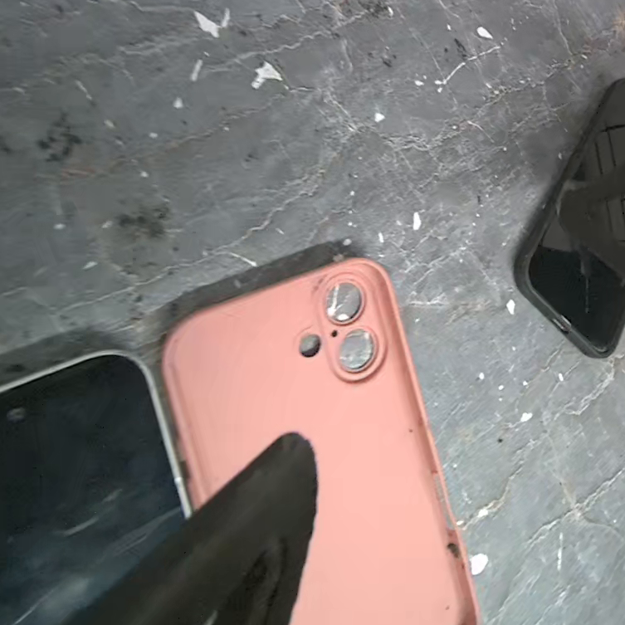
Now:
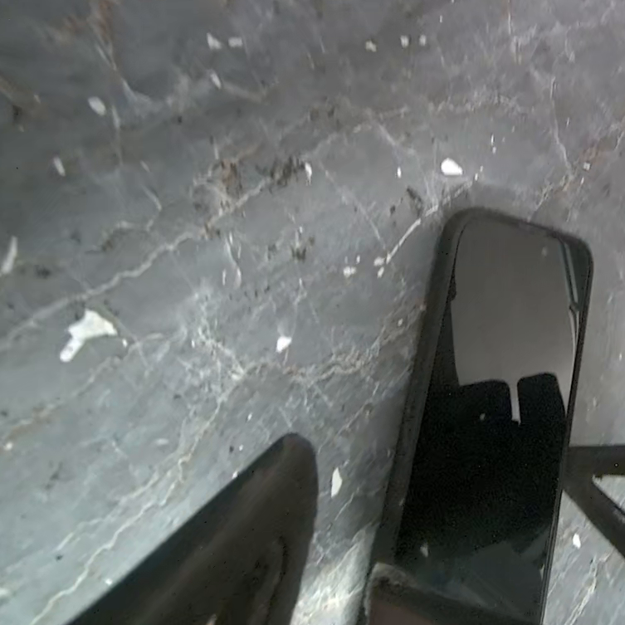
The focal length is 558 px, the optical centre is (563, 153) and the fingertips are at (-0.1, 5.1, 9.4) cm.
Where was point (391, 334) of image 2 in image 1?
[449, 133]
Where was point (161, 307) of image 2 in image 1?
[306, 72]
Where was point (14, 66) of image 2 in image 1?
out of view
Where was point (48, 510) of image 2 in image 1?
[247, 174]
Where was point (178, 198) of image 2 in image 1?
[314, 9]
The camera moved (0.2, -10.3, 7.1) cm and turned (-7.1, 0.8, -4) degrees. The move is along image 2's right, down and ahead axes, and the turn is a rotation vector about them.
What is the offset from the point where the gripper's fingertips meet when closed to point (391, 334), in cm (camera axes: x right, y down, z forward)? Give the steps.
Match in image 1: (449, 133)
Lens distortion: small
With the camera's turn undone = (449, 133) rotated by (7.1, -0.8, 4) degrees = (443, 55)
Shift in y = 55 - 334 = -279 px
Pixels from centre = 55 - 153 = -98 px
Depth = (focal length * move down - pixels from centre * move ahead) / shift = (558 * (-10.3) - (-98) * 7.1) / (-279) = (-5747.4 - (-695.8)) / (-279) = -5051.6 / (-279) = 18.1 cm
Right of the camera: about -5.6 cm
Down from the camera: about 5.5 cm
From the fingertips = (right, down, depth) - fingertips = (-5.6, 5.5, 18.1) - (-0.1, 5.1, 9.4) = (-5.5, 0.4, 8.7) cm
Would closing now pinch that exact spot? no
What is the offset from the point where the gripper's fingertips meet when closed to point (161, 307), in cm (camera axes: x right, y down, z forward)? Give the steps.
Match in image 1: (306, 72)
Lens distortion: small
With the camera's turn undone = (306, 72) rotated by (7.1, -0.8, 4) degrees = (298, -20)
Shift in y = -20 - 307 = -327 px
Pixels from centre = -20 - 153 = -173 px
Depth = (focal length * move down - pixels from centre * move ahead) / shift = (558 * (-10.3) - (-173) * 7.1) / (-327) = (-5747.4 - (-1228.3)) / (-327) = -4519.1 / (-327) = 13.8 cm
Right of the camera: about -10.0 cm
Down from the camera: about 3.6 cm
From the fingertips = (right, down, depth) - fingertips = (-10.0, 3.6, 13.8) - (-0.1, 5.1, 9.4) = (-9.9, -1.5, 4.4) cm
Would closing now pinch that exact spot? no
